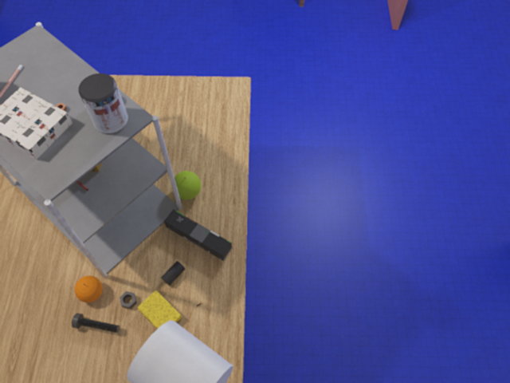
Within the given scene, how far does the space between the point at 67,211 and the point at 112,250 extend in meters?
0.22

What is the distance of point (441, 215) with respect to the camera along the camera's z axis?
6.887ft

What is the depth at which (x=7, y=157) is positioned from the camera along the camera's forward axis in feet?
3.28

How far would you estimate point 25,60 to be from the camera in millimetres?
1132

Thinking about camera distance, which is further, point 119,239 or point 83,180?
point 119,239

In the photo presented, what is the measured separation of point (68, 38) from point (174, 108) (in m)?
1.36

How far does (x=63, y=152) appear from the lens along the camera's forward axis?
1.01 meters

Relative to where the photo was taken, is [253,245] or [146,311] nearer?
[146,311]

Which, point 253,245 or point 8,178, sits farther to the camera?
point 253,245

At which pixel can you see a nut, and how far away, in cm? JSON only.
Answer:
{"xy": [125, 297], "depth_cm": 128.2}

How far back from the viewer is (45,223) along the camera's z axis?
54.91 inches

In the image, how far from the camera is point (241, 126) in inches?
61.68

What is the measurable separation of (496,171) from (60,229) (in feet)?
6.09

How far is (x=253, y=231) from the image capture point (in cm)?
205.8

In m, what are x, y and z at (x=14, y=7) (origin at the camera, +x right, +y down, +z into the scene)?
(-1.344, -1.028, 2.724)

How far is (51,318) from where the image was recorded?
4.140 feet

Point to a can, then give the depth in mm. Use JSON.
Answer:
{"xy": [103, 103], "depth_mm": 945}

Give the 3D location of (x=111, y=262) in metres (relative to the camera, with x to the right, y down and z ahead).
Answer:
(-0.393, 0.195, 1.331)

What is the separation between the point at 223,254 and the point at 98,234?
0.37 metres
